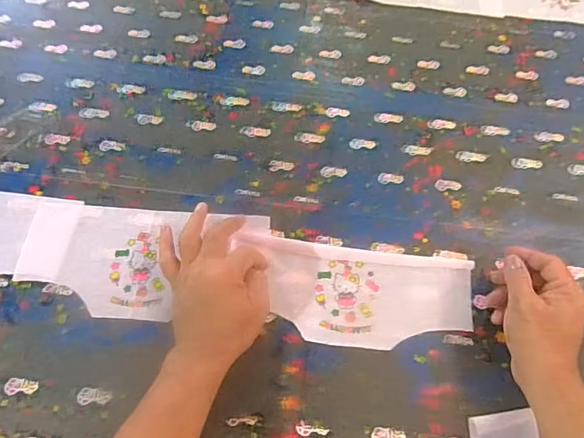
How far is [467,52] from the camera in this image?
708 millimetres

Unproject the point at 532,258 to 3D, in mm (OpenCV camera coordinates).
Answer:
(262, 42, 491)

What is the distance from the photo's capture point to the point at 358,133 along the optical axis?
627mm

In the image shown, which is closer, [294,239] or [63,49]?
[294,239]

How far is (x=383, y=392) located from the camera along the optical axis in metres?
0.482

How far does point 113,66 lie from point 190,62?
118mm

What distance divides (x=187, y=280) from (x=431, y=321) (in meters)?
0.276

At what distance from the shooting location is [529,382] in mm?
438

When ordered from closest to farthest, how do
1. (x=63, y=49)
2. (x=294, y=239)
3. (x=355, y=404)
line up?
(x=355, y=404), (x=294, y=239), (x=63, y=49)

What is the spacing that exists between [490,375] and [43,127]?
647mm

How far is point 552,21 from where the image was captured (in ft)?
2.466

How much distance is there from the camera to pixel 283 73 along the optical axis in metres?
0.673

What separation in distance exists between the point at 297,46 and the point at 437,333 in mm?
470

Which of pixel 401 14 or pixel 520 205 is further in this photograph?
pixel 401 14

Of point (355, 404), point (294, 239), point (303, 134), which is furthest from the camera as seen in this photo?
point (303, 134)

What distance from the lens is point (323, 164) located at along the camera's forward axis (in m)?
0.602

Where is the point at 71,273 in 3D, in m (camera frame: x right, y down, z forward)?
(-0.258, 0.064, 0.528)

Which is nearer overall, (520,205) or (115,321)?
(115,321)

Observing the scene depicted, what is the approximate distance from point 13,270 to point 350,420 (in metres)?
0.414

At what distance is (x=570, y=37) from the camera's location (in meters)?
0.732

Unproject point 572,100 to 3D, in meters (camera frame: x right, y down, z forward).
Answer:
(0.426, -0.181, 0.672)

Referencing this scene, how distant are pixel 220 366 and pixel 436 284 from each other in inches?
10.41

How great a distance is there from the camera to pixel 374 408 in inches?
18.71
